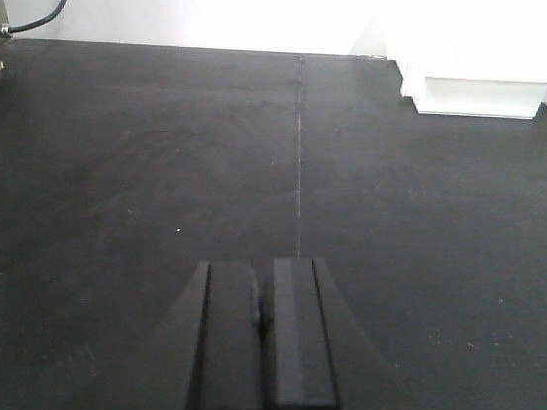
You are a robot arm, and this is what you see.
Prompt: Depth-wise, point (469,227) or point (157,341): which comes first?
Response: Point (157,341)

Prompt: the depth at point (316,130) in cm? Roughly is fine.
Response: ~52 centimetres

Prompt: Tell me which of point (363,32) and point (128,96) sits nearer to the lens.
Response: Point (128,96)

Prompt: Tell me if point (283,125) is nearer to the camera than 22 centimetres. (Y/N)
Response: N

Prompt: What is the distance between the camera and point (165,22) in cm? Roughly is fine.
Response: ~72 centimetres

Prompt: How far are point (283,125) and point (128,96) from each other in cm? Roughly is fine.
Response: ~20 centimetres

